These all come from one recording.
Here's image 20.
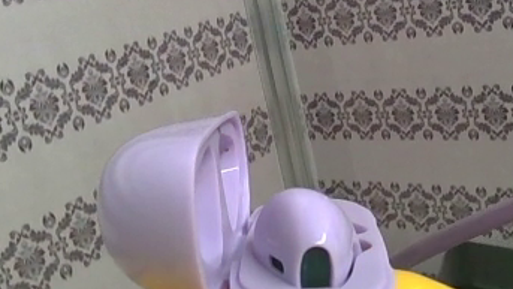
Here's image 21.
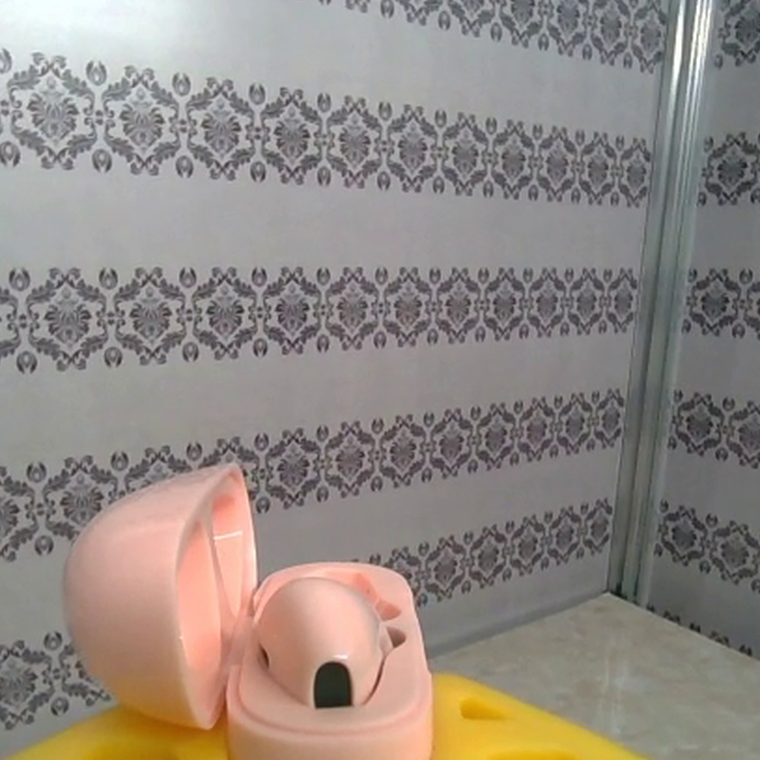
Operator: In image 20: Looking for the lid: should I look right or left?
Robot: left
